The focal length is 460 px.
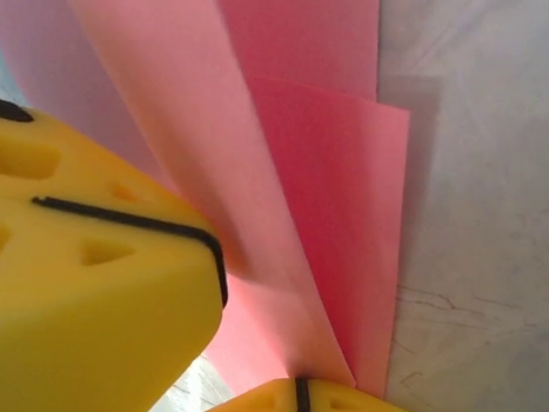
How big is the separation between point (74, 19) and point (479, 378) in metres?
0.095

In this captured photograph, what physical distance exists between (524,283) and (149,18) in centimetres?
6.9

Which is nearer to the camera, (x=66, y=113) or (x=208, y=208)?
(x=208, y=208)

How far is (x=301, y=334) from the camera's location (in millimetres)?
82

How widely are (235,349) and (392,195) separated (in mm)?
53

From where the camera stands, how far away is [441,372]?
70mm

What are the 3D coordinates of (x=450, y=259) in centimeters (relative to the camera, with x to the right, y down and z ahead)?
(2.4, 0.7, 6.2)

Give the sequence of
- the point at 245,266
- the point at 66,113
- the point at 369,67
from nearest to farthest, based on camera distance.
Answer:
the point at 369,67 → the point at 245,266 → the point at 66,113

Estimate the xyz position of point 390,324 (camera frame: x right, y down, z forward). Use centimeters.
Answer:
(1.9, 1.9, 7.2)

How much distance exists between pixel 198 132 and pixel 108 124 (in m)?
0.028

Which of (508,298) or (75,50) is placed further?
(75,50)

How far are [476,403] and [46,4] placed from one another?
10.7 cm

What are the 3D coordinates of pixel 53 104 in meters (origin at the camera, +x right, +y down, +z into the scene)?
(-0.049, -0.023, 0.107)

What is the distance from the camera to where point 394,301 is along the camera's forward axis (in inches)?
2.77

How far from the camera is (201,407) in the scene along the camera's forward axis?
0.398ft

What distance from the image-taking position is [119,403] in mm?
55

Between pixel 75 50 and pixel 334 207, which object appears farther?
pixel 75 50

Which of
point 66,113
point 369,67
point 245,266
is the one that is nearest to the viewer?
point 369,67

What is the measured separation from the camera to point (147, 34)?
0.259 feet

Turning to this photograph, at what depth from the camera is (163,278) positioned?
5.4 centimetres

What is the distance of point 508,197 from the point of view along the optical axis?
0.180 ft

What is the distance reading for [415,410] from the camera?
3.00 inches
